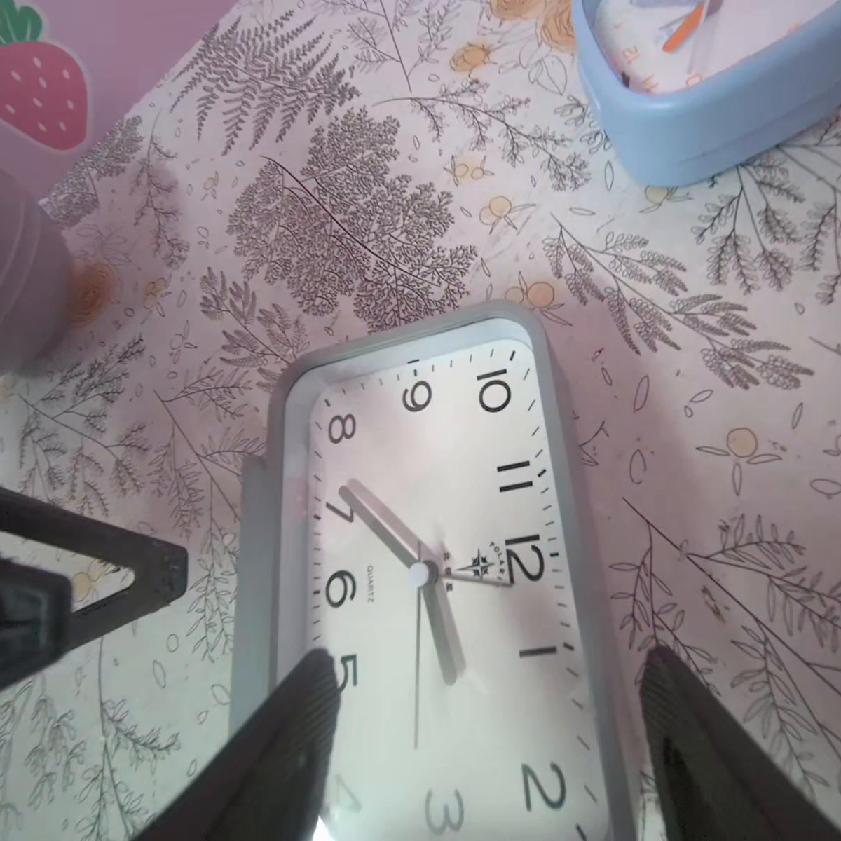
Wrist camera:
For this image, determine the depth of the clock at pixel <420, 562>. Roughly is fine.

15 centimeters

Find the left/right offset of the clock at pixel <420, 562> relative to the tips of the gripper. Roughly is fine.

left: 2 centimeters

